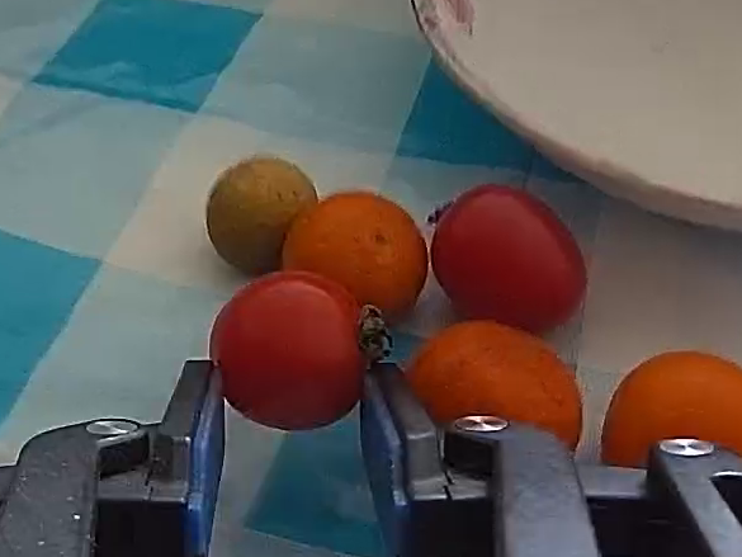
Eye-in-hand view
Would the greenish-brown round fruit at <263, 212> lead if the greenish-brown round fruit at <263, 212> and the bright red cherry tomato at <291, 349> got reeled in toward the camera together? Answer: no
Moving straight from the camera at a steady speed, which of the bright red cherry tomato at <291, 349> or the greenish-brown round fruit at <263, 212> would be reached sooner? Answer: the bright red cherry tomato
